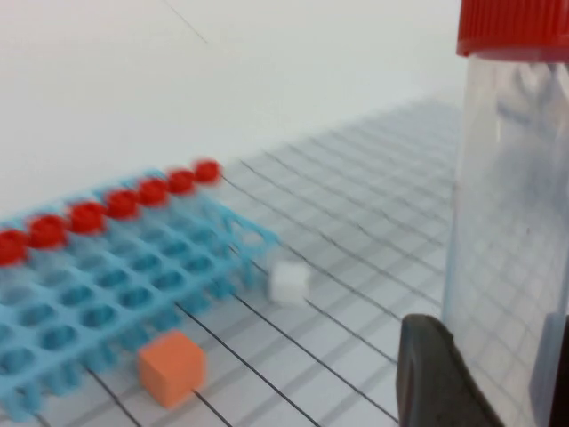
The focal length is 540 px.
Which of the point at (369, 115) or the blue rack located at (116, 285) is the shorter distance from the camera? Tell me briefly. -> The nearer one is the blue rack located at (116, 285).
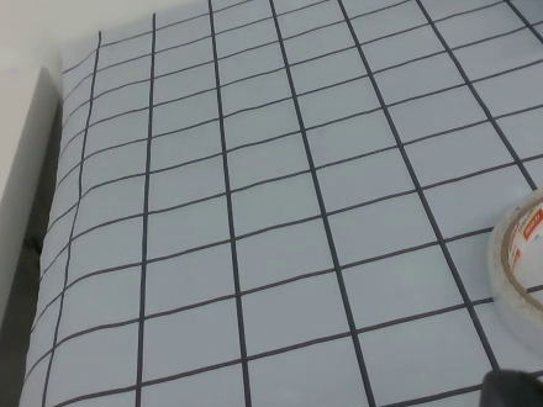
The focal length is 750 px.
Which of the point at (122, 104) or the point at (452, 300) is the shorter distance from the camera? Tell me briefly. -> The nearer one is the point at (452, 300).
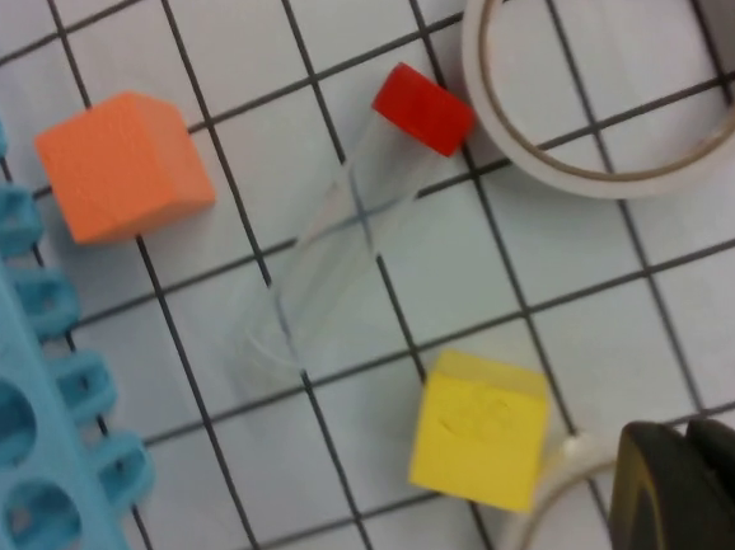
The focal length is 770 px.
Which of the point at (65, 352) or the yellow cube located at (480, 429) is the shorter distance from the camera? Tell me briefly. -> The nearer one is the yellow cube located at (480, 429).
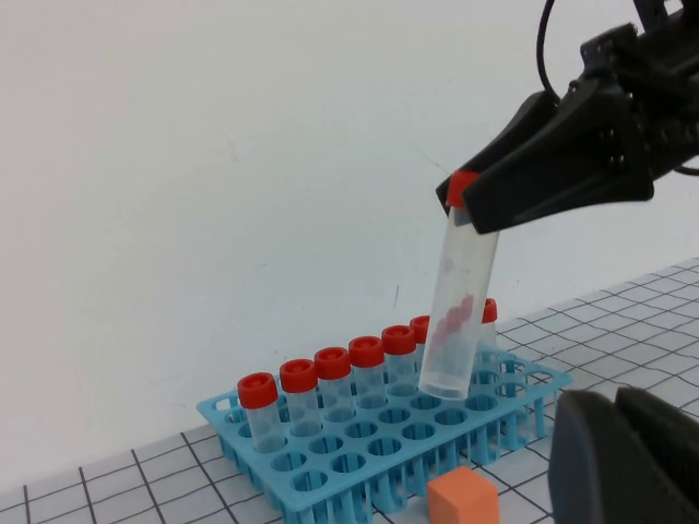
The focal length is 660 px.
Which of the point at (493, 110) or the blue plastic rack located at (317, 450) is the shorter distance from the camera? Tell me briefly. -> The nearer one is the blue plastic rack located at (317, 450).
